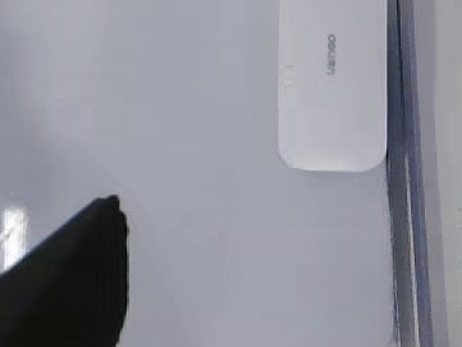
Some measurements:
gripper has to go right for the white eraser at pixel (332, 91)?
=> Yes
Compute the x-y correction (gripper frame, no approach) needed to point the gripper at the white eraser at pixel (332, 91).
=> You'd move 2.5 centimeters to the right and 6.6 centimeters down.
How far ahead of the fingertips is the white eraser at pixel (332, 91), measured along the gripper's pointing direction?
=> That'd be 22.1 centimeters.
